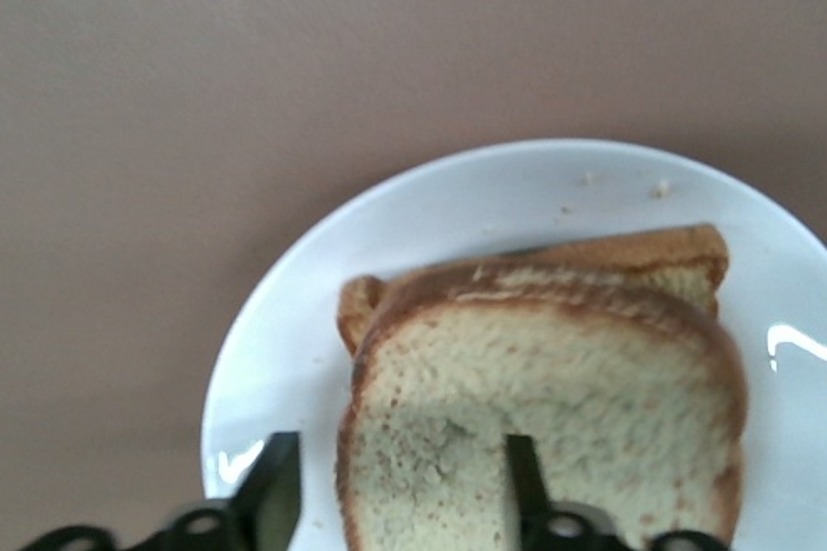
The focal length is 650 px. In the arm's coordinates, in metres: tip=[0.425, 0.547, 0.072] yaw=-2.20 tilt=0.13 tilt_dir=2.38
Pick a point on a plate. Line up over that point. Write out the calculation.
Plate: pixel (821, 423)
Where the gripper would land: (410, 432)
Offset right in the image ≈ 0.137 m
Offset up in the image ≈ -0.020 m
Image right, in the arm's axes = (cos(yaw), sin(yaw)) = (cos(-2.20), sin(-2.20)) = (-0.589, -0.808)
Image up, in the arm's axes = (-sin(yaw), cos(yaw)) = (0.808, -0.589)
Move = offset right × image right + offset up × image up = 0.137 × (-0.589, -0.808) + (-0.020) × (0.808, -0.589) = (-0.097, -0.099) m
Target = tip + move = (0.425, 0.547) + (-0.097, -0.099) = (0.328, 0.448) m
Length of the move = √((-0.097)² + (-0.099)²) = 0.139 m
Lined up to begin with (within 0.02 m)? 0.139 ≥ 0.02, so no
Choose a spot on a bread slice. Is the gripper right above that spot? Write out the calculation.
Bread slice: pixel (610, 369)
Where the gripper would land: (410, 432)
Offset right in the image ≈ 0.055 m
Offset up in the image ≈ 0.018 m
Image right, in the arm's axes = (cos(yaw), sin(yaw)) = (cos(-2.20), sin(-2.20)) = (-0.589, -0.808)
Image up, in the arm's axes = (-sin(yaw), cos(yaw)) = (0.808, -0.589)
Move = offset right × image right + offset up × image up = 0.055 × (-0.589, -0.808) + 0.018 × (0.808, -0.589) = (-0.018, -0.055) m
Target = tip + move = (0.425, 0.547) + (-0.018, -0.055) = (0.407, 0.492) m
Length of the move = √((-0.018)² + (-0.055)²) = 0.058 m
Lined up (within 0.02 m)? 0.058 ≥ 0.02, so no
